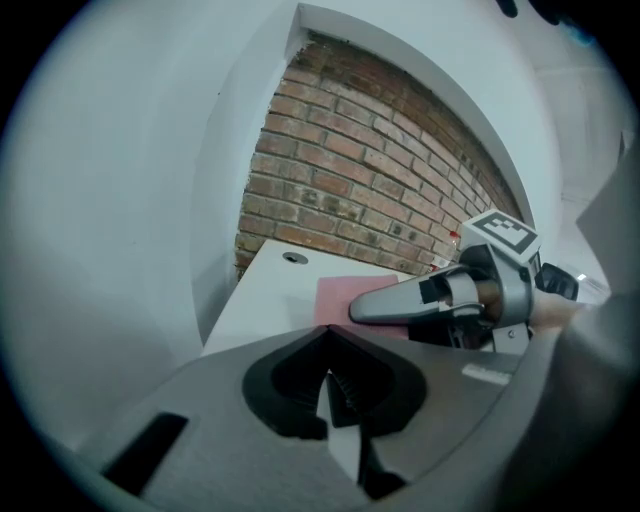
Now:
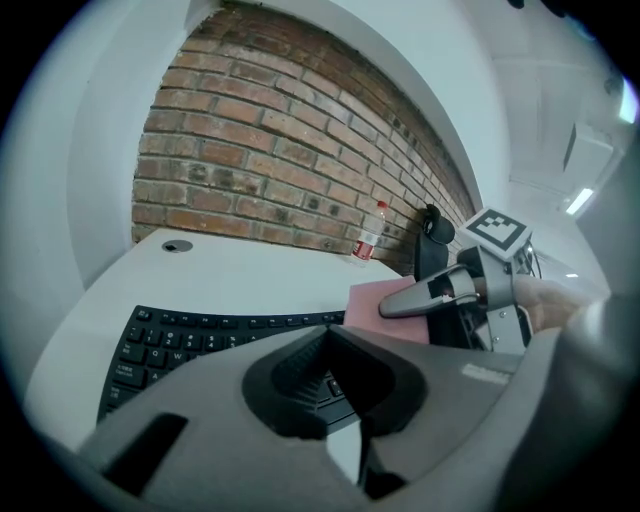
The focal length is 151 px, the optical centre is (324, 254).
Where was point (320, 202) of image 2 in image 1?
[402, 229]
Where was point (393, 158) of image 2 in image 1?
[460, 190]
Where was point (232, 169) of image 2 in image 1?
[339, 197]
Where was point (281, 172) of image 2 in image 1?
[376, 203]
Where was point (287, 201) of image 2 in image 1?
[378, 227]
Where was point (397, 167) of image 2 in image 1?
[463, 198]
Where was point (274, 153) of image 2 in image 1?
[372, 187]
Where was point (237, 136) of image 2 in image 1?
[344, 170]
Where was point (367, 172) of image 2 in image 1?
[440, 203]
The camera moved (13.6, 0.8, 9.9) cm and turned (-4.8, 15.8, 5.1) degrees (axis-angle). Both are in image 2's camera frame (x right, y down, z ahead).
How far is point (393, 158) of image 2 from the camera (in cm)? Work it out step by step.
Same point in image 1: (460, 190)
Lens distortion: too large to triangulate
Depth by eye ≈ 49.7 cm
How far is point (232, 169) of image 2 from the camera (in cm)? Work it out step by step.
Same point in image 1: (339, 197)
Lens distortion: too large to triangulate
Depth by eye ≈ 31.0 cm
